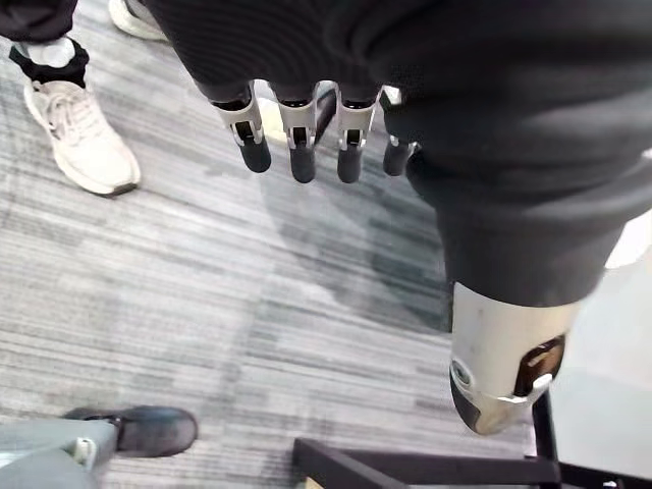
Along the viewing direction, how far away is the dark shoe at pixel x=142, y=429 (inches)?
18.9
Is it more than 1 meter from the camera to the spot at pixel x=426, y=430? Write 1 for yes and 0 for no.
0
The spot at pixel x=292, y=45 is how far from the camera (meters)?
0.073
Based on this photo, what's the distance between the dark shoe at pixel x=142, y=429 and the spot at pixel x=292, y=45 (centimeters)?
59.4
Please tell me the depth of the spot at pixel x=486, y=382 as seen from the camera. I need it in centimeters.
9.2
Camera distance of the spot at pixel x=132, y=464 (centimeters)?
46.7
